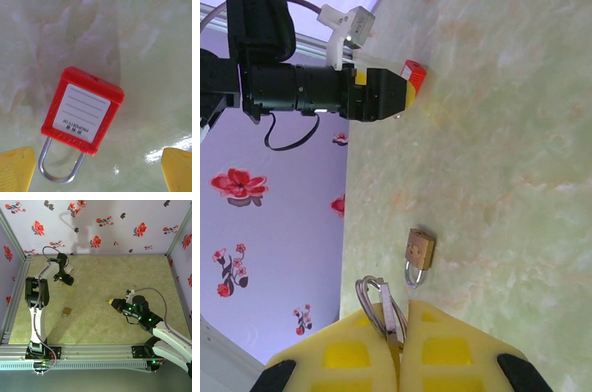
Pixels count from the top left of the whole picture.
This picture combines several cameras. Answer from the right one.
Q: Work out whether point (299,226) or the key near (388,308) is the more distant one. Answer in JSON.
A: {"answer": "point (299,226)"}
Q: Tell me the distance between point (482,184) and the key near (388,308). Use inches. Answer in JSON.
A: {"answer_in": 10.5}
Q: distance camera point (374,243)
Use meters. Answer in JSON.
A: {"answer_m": 0.551}
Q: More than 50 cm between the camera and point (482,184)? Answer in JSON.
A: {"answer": false}
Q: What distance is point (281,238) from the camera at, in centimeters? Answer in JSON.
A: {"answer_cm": 73.9}
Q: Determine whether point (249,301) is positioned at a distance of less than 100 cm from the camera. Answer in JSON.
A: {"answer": true}
